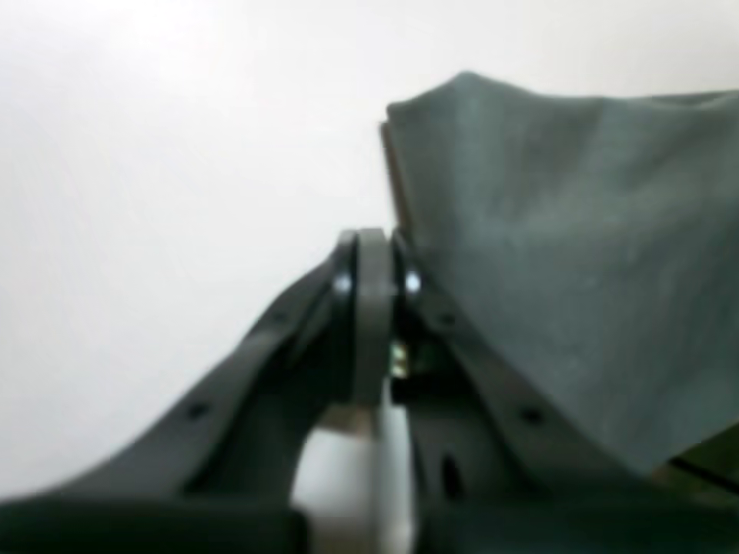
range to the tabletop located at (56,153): 0.09 m
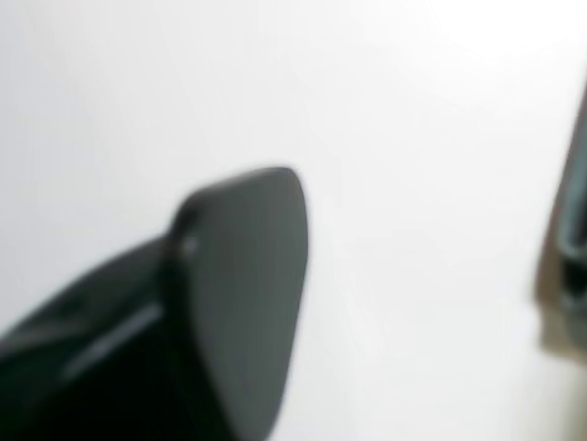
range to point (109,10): 0.12 m
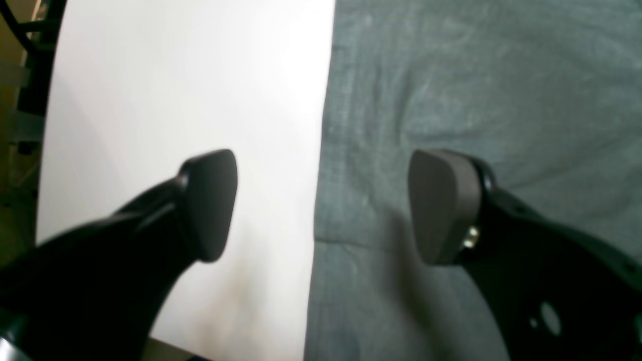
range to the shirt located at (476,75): 0.15 m
